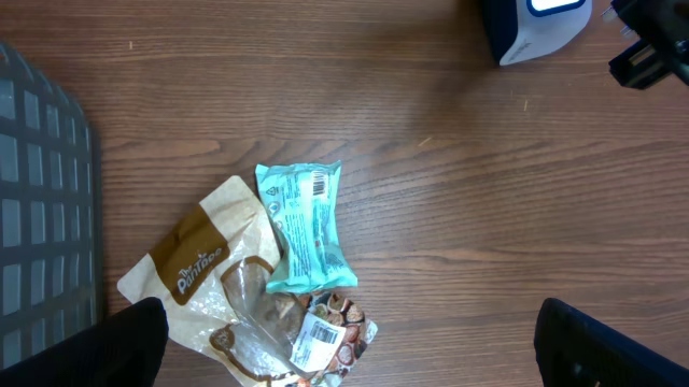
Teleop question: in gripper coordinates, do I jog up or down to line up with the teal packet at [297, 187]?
down
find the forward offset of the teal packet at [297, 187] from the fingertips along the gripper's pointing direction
approximately 23.3 centimetres
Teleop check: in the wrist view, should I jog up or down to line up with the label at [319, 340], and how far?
17.7 centimetres down
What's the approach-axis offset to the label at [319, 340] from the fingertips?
approximately 14.7 centimetres
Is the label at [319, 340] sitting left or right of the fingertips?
left
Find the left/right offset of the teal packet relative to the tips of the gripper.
4.6 centimetres left
